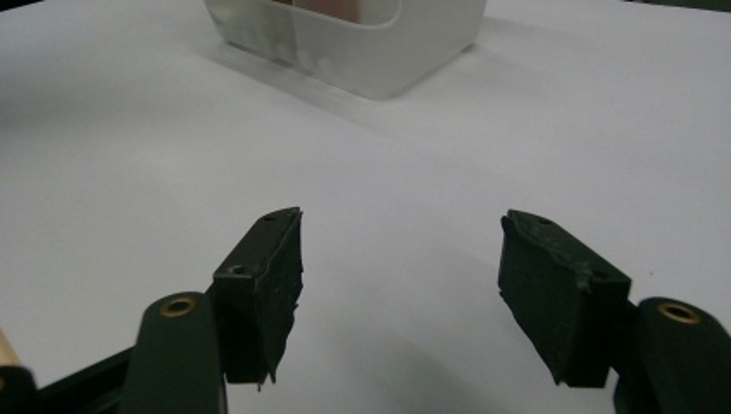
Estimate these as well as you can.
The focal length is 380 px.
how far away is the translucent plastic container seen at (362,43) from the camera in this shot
0.227m
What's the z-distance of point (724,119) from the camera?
0.215m
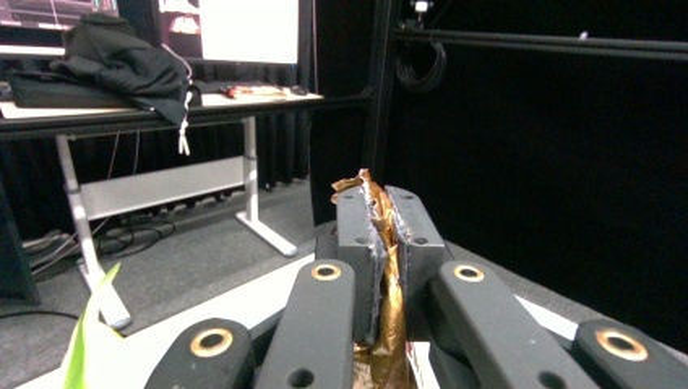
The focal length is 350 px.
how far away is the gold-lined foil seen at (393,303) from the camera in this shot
0.082m
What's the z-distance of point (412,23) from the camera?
1.353m
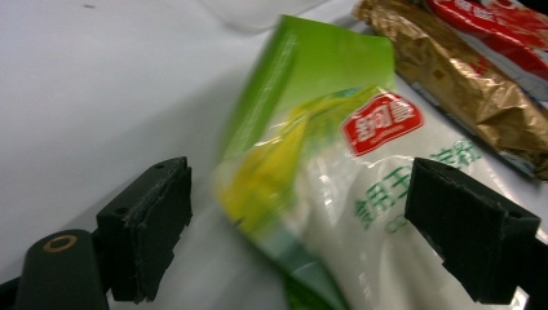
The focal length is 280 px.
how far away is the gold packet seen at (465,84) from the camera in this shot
0.179m
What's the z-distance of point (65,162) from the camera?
0.101m
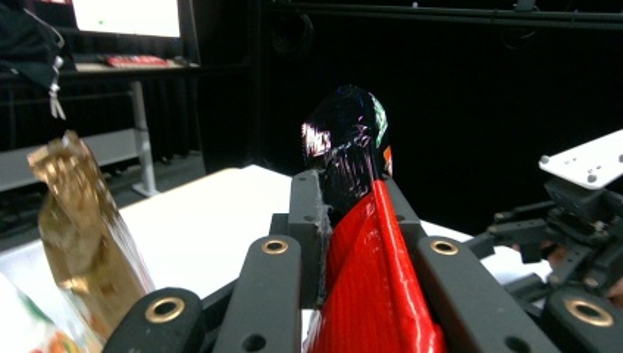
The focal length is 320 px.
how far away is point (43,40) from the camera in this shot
0.897m
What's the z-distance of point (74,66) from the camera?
0.958m
